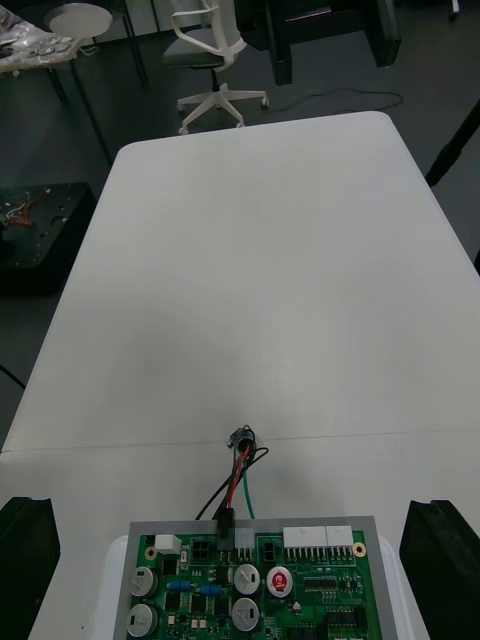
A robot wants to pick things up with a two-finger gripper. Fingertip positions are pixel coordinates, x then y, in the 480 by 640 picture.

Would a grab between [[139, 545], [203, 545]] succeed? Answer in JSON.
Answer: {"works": true}

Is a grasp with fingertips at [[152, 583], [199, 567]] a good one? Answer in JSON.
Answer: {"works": false, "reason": "misses"}

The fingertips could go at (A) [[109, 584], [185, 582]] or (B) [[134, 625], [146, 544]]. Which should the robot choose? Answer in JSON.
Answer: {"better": "A", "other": "blocked"}

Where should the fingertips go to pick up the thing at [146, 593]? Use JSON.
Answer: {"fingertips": [[105, 583], [189, 583]]}

